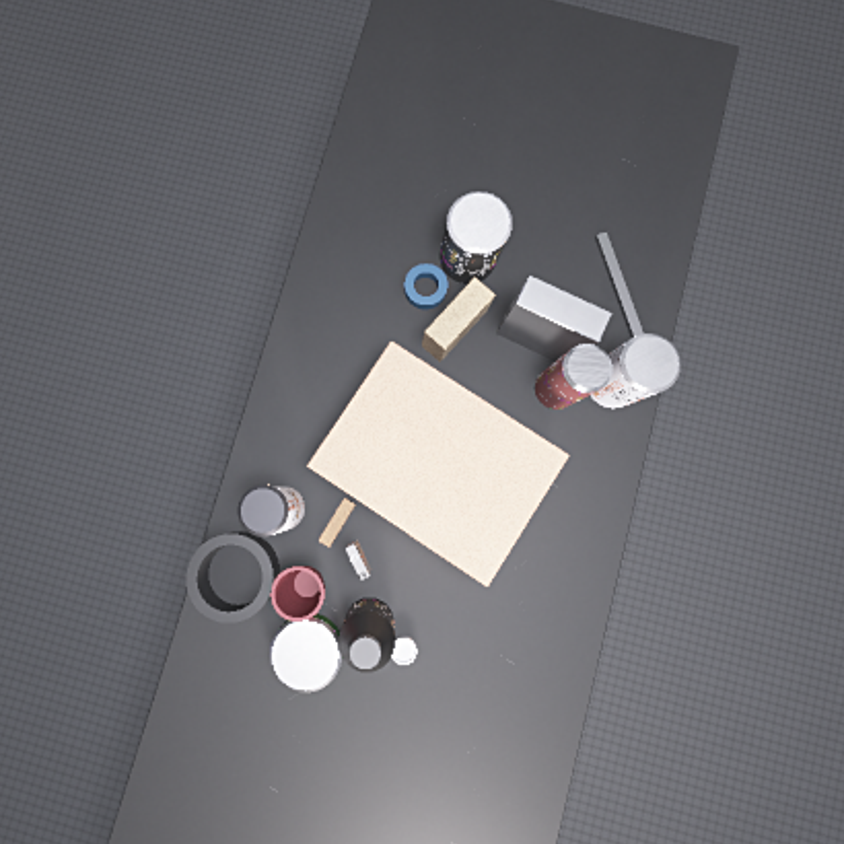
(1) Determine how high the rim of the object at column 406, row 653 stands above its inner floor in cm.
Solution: 1.2
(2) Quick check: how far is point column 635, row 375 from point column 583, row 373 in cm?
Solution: 6.0
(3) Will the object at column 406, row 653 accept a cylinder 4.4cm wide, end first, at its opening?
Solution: no
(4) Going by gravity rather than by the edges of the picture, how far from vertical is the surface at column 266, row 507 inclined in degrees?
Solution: 90
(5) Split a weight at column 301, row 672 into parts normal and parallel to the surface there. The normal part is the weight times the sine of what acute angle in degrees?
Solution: 90
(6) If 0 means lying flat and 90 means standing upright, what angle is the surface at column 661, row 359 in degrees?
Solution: 0
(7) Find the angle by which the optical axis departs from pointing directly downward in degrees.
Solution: 8
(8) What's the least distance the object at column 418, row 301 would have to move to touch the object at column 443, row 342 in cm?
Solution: 1.9
